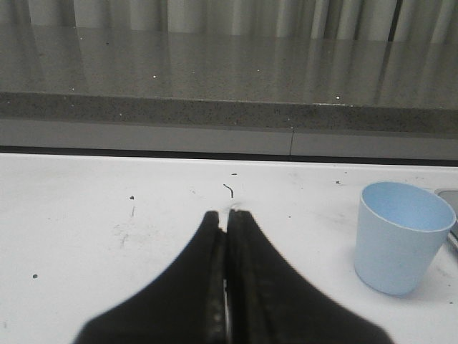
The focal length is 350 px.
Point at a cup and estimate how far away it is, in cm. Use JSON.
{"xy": [401, 237], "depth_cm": 28.7}
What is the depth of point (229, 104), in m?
0.503
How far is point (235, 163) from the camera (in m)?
0.534
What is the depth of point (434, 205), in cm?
32.3
